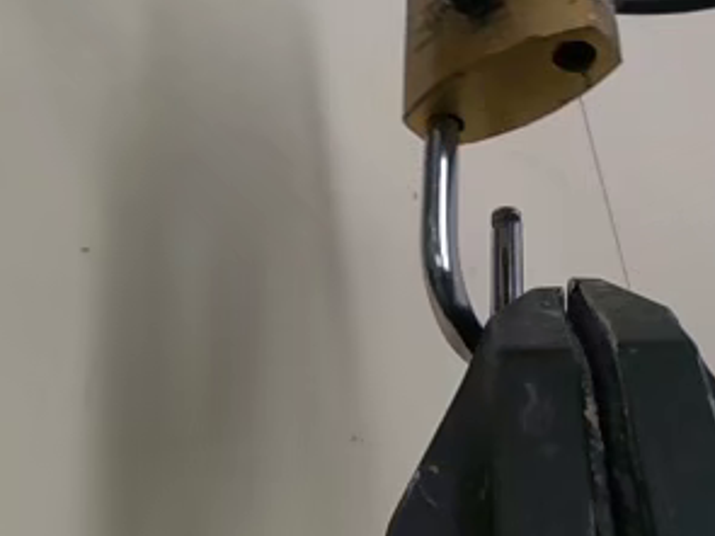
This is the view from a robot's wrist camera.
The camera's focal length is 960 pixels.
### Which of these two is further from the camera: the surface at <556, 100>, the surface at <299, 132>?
The surface at <299, 132>

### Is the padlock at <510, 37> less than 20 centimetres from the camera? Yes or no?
Yes

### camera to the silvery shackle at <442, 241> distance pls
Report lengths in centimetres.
11.8 centimetres

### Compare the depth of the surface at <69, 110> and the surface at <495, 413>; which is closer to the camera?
The surface at <495, 413>

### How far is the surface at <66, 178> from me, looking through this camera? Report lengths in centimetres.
25.9 centimetres

